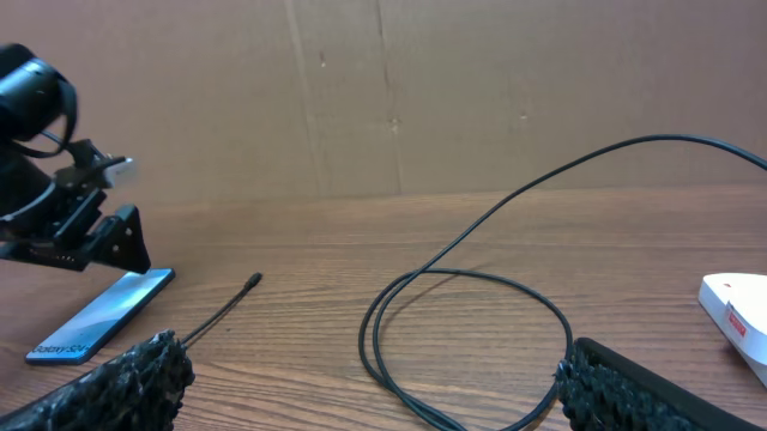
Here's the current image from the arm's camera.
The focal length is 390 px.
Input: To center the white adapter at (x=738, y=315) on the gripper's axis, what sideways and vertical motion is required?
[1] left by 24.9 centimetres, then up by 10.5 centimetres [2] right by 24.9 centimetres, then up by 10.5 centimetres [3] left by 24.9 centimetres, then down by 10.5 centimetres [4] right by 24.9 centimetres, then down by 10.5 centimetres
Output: [4] right by 24.9 centimetres, then down by 10.5 centimetres
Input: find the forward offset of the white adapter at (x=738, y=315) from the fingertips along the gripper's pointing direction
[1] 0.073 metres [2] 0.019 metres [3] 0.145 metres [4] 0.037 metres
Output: [3] 0.145 metres
